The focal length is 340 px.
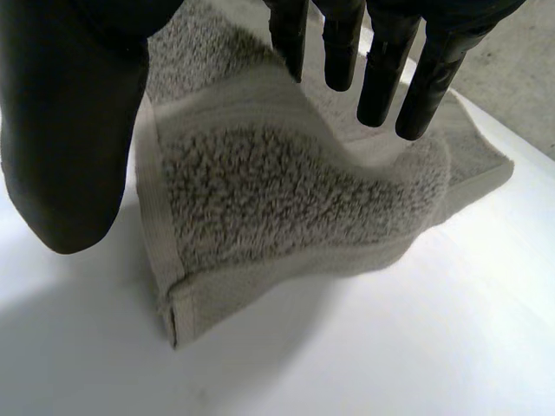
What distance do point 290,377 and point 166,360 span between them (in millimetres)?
54

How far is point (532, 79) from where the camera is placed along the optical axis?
586mm

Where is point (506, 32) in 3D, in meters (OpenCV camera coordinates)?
(0.403, -0.300, 0.587)

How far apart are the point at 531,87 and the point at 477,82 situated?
0.276 ft

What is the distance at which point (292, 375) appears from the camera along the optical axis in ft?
0.489

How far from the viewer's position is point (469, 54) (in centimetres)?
62.8

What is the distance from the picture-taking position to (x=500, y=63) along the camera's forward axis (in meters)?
0.605

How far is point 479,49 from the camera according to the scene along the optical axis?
0.616 metres

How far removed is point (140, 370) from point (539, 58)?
73.6 cm

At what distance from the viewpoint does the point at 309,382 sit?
0.491ft

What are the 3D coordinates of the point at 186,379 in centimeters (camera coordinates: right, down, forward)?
(-3.6, 7.2, 14.0)

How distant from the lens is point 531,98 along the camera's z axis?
23.44 inches

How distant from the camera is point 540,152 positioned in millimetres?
609

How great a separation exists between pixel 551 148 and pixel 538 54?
164 millimetres

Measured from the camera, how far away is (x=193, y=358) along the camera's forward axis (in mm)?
145

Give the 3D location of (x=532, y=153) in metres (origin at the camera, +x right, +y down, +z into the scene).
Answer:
(0.427, -0.085, 0.558)
